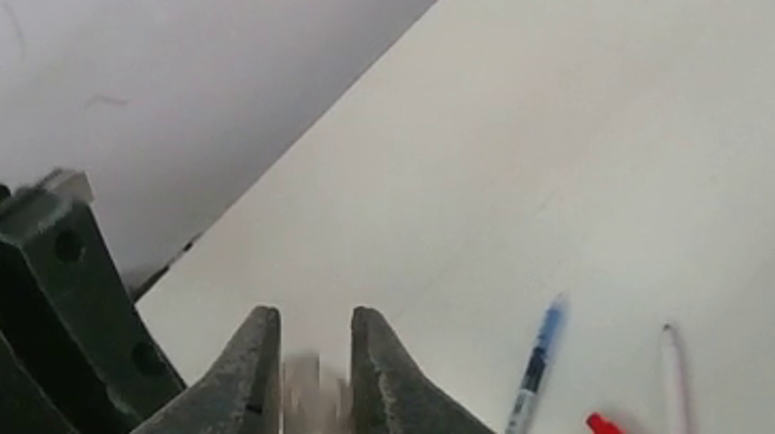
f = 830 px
[request] From the tips of the fingers, how far forward along the approach axis is the blue pen (mm)? Roughly is fine.
[reply] Close to 142 millimeters.
[request] Tell me whether the blue pen sits left of the fingers.
[reply] no
